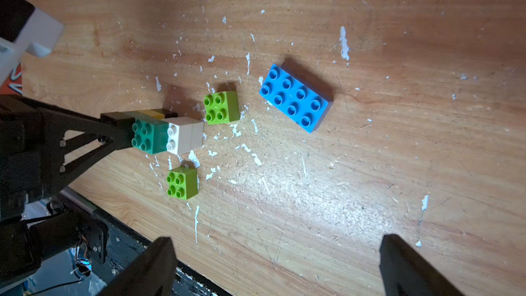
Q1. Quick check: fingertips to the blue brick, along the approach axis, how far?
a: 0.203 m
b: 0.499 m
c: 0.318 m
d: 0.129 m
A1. d

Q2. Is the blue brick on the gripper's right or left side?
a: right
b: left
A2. a

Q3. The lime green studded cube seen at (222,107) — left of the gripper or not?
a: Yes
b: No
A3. a

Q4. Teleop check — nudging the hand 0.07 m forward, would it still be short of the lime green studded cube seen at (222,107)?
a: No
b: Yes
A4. b

